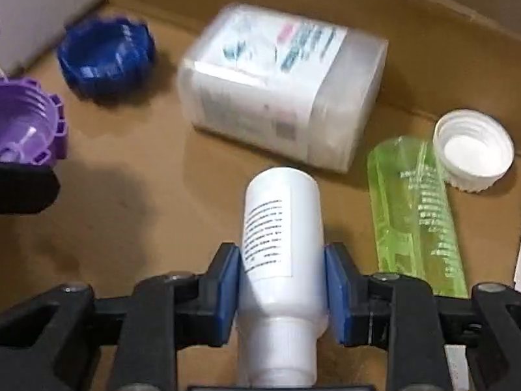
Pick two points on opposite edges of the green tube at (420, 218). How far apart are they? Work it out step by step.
Physical size ~ 3.2 cm
Endpoints: (373, 228), (452, 212)
Size in the image = sqrt((452 - 373)**2 + (228 - 212)**2) = 81 px
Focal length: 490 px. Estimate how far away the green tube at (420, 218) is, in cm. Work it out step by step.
Depth = focal length * physical size / size in the image = 490 * 3.2 / 81 = 19.4 cm
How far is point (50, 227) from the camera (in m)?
0.194
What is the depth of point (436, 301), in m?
0.085
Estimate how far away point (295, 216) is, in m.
0.142
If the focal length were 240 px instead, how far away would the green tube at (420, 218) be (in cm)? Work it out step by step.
Depth = focal length * physical size / size in the image = 240 * 3.2 / 81 = 9.5 cm
